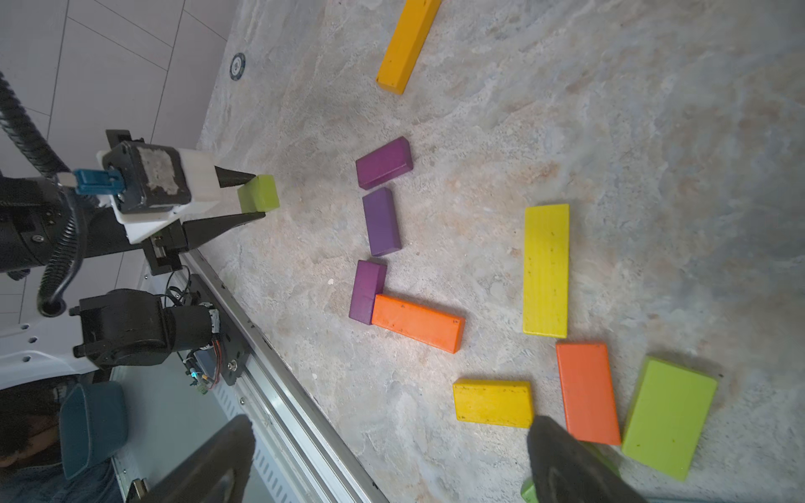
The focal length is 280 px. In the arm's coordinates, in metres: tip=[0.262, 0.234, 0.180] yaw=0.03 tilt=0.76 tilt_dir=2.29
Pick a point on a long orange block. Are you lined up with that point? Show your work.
Long orange block: at (432, 327)
Spot straight below the gripper: (496, 349)
Gap right in the picture ≈ -0.053 m
Gap up in the picture ≈ 0.016 m
Picture right, in the arm's axes = (cos(yaw), sin(yaw)) = (cos(0.03), sin(0.03)) = (1.000, 0.030)
Picture up, in the arm's axes = (-sin(yaw), cos(yaw)) = (-0.030, 1.000)
Move = gap right * picture right + gap up * picture up = -0.053 * (1.000, 0.030) + 0.016 * (-0.030, 1.000) = (-0.053, 0.014) m
New position = tip + move = (0.262, 0.234) + (-0.053, 0.014) = (0.209, 0.248) m
Distance to move = sqrt((-0.053)^2 + 0.014^2) = 0.055 m
Lined up (within 0.02 m)? 0.055 >= 0.02, so no
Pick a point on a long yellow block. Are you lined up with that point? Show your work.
Long yellow block: at (490, 402)
Spot straight below the gripper: (496, 349)
Gap right in the picture ≈ -0.003 m
Gap up in the picture ≈ -0.037 m
Picture right, in the arm's axes = (cos(yaw), sin(yaw)) = (cos(0.03), sin(0.03)) = (1.000, 0.030)
Picture up, in the arm's axes = (-sin(yaw), cos(yaw)) = (-0.030, 1.000)
Move = gap right * picture right + gap up * picture up = -0.003 * (1.000, 0.030) + (-0.037) * (-0.030, 1.000) = (-0.002, -0.037) m
New position = tip + move = (0.262, 0.234) + (-0.002, -0.037) = (0.260, 0.197) m
Distance to move = sqrt((-0.002)^2 + (-0.037)^2) = 0.037 m
Lined up (within 0.02 m)? 0.037 >= 0.02, so no
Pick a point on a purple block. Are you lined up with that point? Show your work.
Purple block: at (387, 163)
Spot straight below the gripper: (496, 349)
Gap right in the picture ≈ -0.098 m
Gap up in the picture ≈ 0.168 m
Picture right, in the arm's axes = (cos(yaw), sin(yaw)) = (cos(0.03), sin(0.03)) = (1.000, 0.030)
Picture up, in the arm's axes = (-sin(yaw), cos(yaw)) = (-0.030, 1.000)
Move = gap right * picture right + gap up * picture up = -0.098 * (1.000, 0.030) + 0.168 * (-0.030, 1.000) = (-0.103, 0.165) m
New position = tip + move = (0.262, 0.234) + (-0.103, 0.165) = (0.159, 0.399) m
Distance to move = sqrt((-0.103)^2 + 0.165^2) = 0.195 m
Lined up (within 0.02 m)? 0.195 >= 0.02, so no
